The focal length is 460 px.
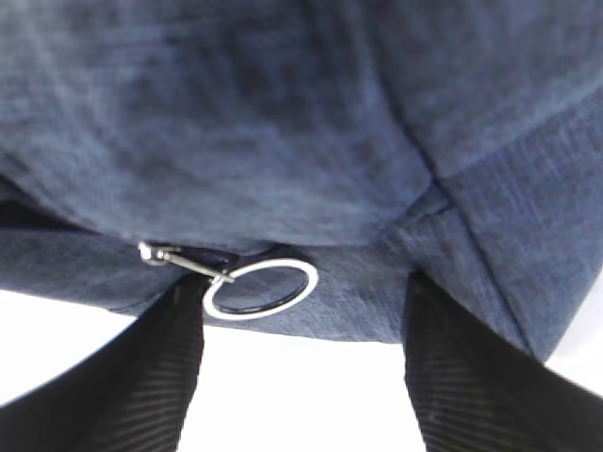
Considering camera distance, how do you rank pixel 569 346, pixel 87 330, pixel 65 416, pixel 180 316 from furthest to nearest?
pixel 87 330 > pixel 569 346 > pixel 180 316 > pixel 65 416

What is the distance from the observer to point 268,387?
0.203 m

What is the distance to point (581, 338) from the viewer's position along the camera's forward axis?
14.9cm

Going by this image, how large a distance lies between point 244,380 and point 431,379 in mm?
133

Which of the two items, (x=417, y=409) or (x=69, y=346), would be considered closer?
(x=417, y=409)

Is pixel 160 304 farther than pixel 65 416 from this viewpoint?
Yes

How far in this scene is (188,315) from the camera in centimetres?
10.3

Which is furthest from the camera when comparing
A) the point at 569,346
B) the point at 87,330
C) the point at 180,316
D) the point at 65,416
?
the point at 87,330

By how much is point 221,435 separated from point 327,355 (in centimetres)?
6.4

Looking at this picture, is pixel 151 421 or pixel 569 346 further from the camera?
pixel 569 346

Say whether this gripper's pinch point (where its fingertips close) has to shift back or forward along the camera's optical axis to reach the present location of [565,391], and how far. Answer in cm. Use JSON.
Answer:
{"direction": "back", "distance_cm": 5.2}

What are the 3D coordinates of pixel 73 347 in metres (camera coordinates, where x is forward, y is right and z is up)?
(0.281, -0.138, -0.083)

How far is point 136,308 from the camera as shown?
135 millimetres

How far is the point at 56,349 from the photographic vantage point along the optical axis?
0.289 m

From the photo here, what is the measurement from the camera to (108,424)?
64 mm

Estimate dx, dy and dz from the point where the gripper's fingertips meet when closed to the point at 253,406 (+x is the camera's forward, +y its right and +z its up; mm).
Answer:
(83, -21, -61)

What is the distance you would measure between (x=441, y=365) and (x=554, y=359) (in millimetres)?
86

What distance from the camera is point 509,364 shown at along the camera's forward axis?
3.04 inches

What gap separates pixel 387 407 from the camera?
0.174m

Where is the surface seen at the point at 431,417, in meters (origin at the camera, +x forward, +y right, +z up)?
(0.095, 0.026, -0.043)

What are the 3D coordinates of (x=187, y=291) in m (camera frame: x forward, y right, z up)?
(0.106, -0.027, -0.019)

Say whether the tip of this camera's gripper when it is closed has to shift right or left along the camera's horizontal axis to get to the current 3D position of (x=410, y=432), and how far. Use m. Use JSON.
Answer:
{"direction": "right", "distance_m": 0.040}

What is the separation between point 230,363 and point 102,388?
151mm

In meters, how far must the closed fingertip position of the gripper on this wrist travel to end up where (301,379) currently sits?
0.088

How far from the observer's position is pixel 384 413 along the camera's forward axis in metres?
0.174

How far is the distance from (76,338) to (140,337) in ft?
0.748

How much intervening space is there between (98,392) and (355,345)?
0.131 m
